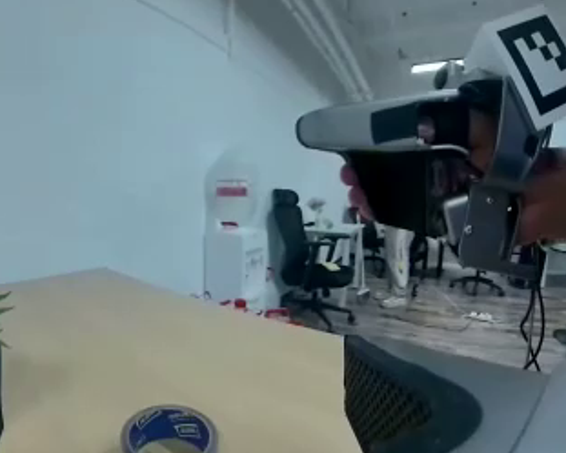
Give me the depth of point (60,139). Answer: Somewhere near 78.8 cm.
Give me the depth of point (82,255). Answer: Somewhere near 92.1 cm.
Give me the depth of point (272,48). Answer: Somewhere near 246.1 cm.
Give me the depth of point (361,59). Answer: Somewhere near 423.5 cm.
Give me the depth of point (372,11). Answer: Somewhere near 338.9 cm.
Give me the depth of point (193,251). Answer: Somewhere near 158.5 cm.
